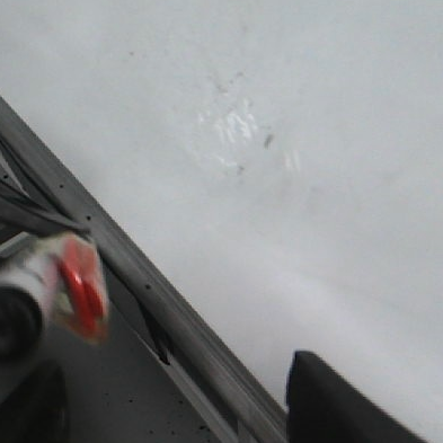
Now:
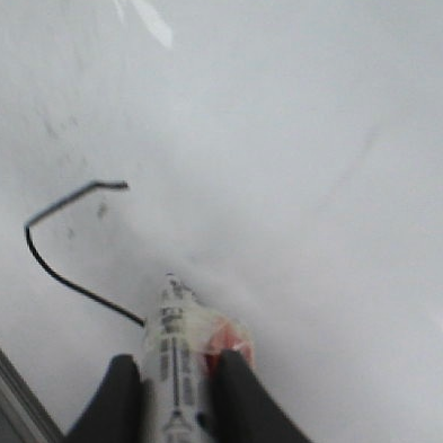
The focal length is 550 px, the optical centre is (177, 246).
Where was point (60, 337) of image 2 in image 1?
[234, 269]
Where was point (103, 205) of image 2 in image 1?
[270, 135]
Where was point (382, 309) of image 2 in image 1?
out of view
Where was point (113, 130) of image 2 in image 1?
[274, 67]
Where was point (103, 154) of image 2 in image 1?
[266, 91]
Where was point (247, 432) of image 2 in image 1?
on the gripper
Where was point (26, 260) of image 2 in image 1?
[200, 205]
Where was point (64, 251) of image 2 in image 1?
[235, 187]
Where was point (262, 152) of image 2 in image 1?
[416, 41]
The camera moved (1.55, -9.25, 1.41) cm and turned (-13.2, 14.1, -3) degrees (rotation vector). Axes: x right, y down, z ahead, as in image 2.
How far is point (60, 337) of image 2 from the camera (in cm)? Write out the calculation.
In image 1: (234, 269)
Lens distortion: small
With the camera's turn undone = (234, 269) rotated by (13.2, -14.1, 3) degrees = (99, 140)
Disparity in y = 140 - 337 = -197 px
Pixels from centre = 140 - 246 = -106 px
Depth = (focal length * move down - pixels from centre * move ahead) / disparity = (550 * (-9.25) - (-106) * 1.41) / (-197) = (-5087.5 - (-149.46)) / (-197) = -4938.04 / (-197) = 25.1 cm
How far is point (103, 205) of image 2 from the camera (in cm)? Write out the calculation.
In image 1: (270, 135)
Lens distortion: small
With the camera's turn undone = (270, 135) rotated by (13.2, -14.1, 3) degrees = (145, -2)
Disparity in y = -2 - 205 = -207 px
Pixels from centre = -2 - 246 = -248 px
Depth = (focal length * move down - pixels from centre * move ahead) / disparity = (550 * (-9.25) - (-248) * 1.41) / (-207) = (-5087.5 - (-349.68)) / (-207) = -4737.82 / (-207) = 22.9 cm
